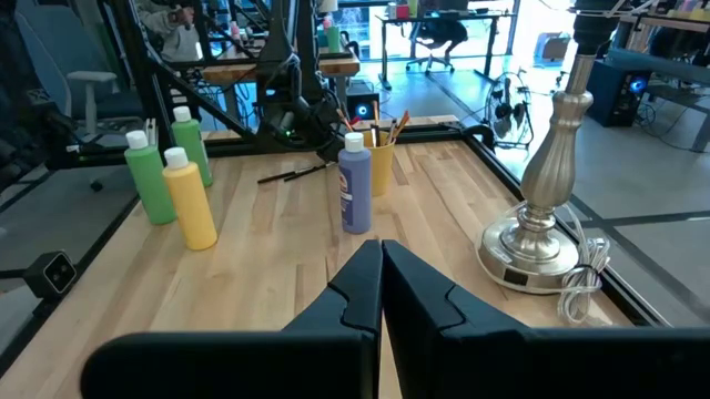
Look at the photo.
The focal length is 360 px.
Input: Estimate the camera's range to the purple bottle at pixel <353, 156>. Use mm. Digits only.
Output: 528
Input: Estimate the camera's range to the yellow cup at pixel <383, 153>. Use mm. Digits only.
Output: 641
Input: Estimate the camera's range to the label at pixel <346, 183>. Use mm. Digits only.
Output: 552
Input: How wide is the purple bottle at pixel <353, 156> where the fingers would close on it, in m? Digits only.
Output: 0.046
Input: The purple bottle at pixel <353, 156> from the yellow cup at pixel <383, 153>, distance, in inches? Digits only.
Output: 5.0
